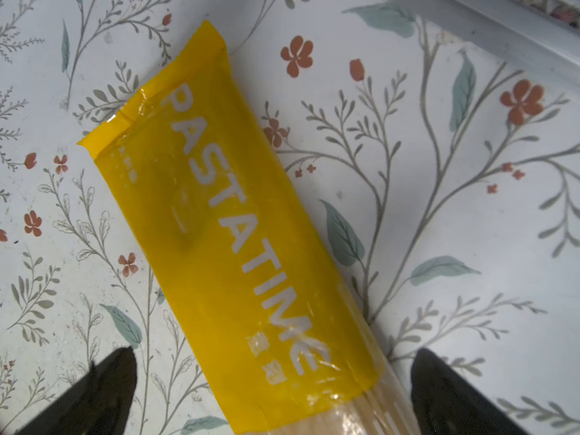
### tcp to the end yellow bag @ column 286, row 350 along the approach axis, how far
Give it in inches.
0.7 inches.

